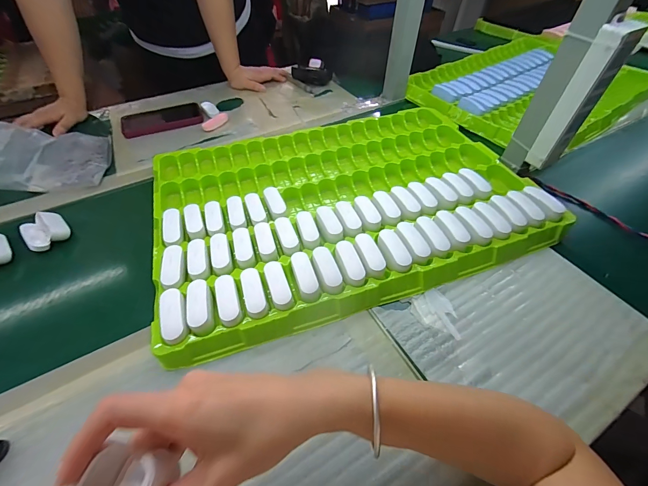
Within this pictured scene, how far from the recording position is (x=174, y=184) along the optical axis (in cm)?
51.3

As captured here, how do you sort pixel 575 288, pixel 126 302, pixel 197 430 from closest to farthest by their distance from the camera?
pixel 197 430 < pixel 575 288 < pixel 126 302

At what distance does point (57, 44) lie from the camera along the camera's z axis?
2.078ft

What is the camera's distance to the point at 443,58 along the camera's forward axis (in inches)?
35.31

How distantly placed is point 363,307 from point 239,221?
0.715 ft

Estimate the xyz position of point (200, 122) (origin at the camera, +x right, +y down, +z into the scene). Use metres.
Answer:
(-0.279, -0.272, 0.686)

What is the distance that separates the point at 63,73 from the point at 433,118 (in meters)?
0.80

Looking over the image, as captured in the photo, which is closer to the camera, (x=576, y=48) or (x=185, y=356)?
(x=185, y=356)

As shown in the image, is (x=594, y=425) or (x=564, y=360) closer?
(x=594, y=425)

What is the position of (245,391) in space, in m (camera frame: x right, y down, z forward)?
(-0.045, 0.085, 0.175)

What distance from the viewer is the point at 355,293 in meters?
0.37

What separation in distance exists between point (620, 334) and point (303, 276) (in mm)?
379

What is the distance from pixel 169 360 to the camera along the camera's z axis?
0.32 m

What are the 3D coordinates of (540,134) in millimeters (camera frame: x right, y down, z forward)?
(344, -172, 484)

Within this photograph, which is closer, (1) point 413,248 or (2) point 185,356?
(2) point 185,356

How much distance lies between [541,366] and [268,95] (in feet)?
2.53

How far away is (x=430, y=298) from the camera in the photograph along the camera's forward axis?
38.8cm

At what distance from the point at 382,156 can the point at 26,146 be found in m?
0.60

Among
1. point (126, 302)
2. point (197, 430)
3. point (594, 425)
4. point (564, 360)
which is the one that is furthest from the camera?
point (126, 302)

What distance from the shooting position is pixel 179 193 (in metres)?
0.51

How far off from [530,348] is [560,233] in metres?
0.19

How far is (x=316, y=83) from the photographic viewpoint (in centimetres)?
80.2

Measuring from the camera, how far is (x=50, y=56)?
0.63 m
